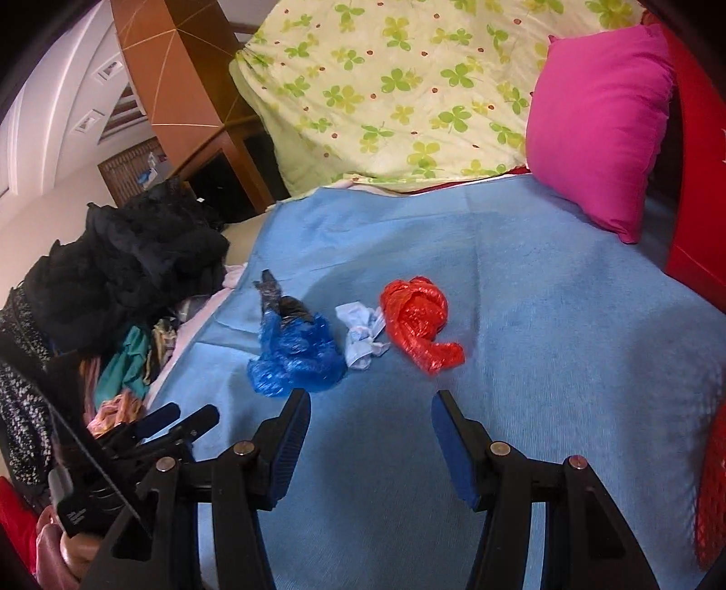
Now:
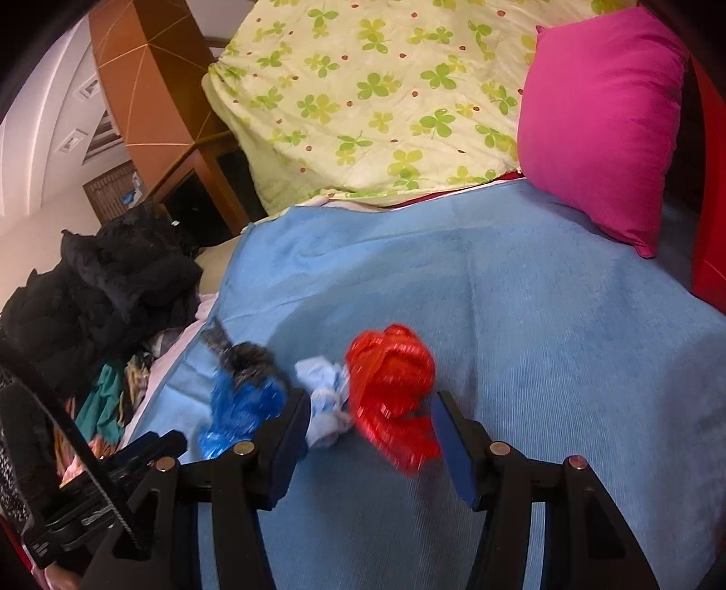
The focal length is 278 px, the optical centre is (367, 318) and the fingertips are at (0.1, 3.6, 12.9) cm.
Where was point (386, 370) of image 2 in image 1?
[413, 304]
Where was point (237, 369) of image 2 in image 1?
[281, 314]
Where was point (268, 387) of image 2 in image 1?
[317, 319]
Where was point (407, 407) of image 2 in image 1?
[429, 331]
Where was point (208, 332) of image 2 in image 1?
[260, 280]
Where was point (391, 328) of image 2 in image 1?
[415, 279]
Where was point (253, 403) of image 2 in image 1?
[304, 331]
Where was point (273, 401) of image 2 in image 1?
[321, 330]
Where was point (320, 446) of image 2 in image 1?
[357, 367]
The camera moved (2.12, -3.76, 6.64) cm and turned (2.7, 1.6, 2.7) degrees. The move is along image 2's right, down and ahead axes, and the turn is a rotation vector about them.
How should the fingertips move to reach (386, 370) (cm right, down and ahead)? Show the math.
In image 1: (413, 304)
Lens distortion: small
With the camera's turn undone = (413, 304) rotated by (-2.7, -1.6, -2.7) degrees = (405, 315)
Parallax in y = 315 - 370 = -55 px
Pixels from centre = 315 - 318 = -3 px
Depth = (focal length * move down - pixels from centre * move ahead) / parallax = (278 * (-3.76) - (-3) * 6.64) / (-55) = (-1045.28 - (-19.92)) / (-55) = -1025.36 / (-55) = 18.6 cm
Right of the camera = (x - centre x) * depth / focal length = (386 - 367) * 18.6 / 278 = 1.3 cm
Down from the camera = (y - centre y) * depth / focal length = (370 - 318) * 18.6 / 278 = 3.5 cm
Offset = (right, down, depth) - fingertips = (1.3, 3.5, 18.6) - (0.1, 3.6, 12.9) = (1.2, -0.1, 5.7) cm
Between the fingers? no
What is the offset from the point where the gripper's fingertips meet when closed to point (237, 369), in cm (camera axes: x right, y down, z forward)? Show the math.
In image 1: (281, 314)
Lens distortion: too large to triangulate
Depth: about 26.0 cm
Right of the camera: about -13.4 cm
Down from the camera: about 5.3 cm
Offset = (right, down, depth) - fingertips = (-13.4, 5.3, 26.0) - (0.1, 3.6, 12.9) = (-13.5, 1.7, 13.1) cm
Between the fingers? no
